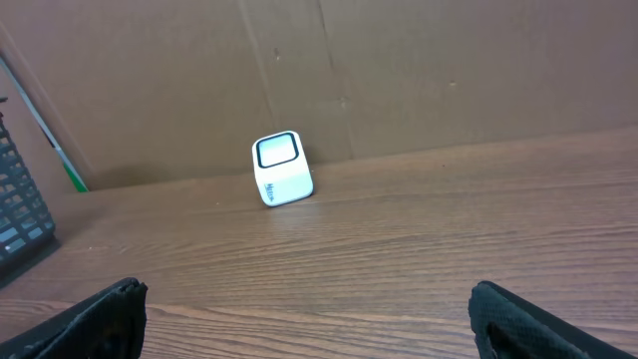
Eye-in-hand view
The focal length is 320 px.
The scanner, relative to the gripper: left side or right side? left
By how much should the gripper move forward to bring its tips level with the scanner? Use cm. around 42.0 cm
